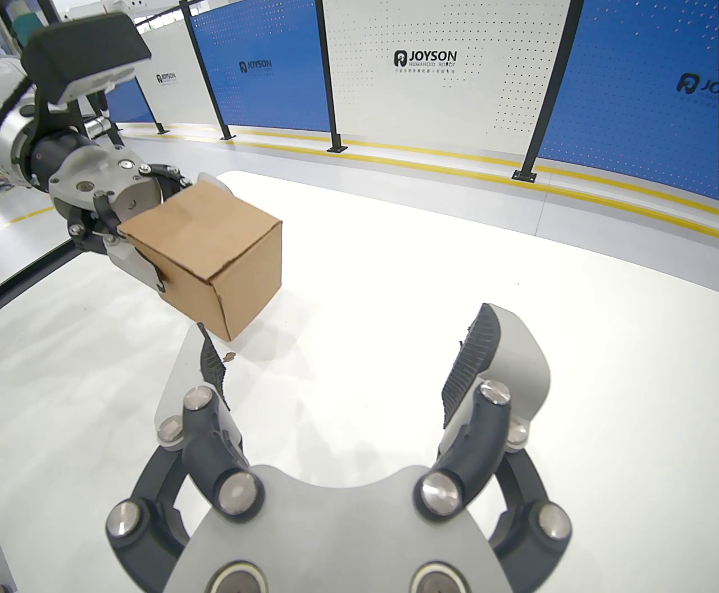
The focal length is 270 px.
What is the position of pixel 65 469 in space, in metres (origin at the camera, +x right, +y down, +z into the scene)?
(-0.243, 0.142, 0.227)

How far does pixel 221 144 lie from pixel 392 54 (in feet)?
6.510

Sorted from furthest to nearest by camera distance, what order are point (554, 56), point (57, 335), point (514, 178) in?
point (514, 178)
point (554, 56)
point (57, 335)

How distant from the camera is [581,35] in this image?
112.8 cm

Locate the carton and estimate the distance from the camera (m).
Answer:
[209,256], 0.186 m

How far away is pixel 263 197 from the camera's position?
0.523m

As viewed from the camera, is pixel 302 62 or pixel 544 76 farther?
pixel 302 62

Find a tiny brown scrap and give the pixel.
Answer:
(230, 357)

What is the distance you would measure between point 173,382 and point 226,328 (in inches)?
5.29

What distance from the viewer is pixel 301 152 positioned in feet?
7.754

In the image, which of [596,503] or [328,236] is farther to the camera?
[328,236]

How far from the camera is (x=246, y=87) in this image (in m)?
2.349

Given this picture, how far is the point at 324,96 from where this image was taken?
6.707 ft

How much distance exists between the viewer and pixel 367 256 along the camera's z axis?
1.219 ft

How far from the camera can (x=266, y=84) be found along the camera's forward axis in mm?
2227

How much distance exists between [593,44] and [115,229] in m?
2.039

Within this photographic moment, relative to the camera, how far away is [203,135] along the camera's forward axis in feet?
10.080

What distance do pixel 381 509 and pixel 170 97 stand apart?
4.299 m

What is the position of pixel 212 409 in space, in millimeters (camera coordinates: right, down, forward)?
(-41, 32, 84)
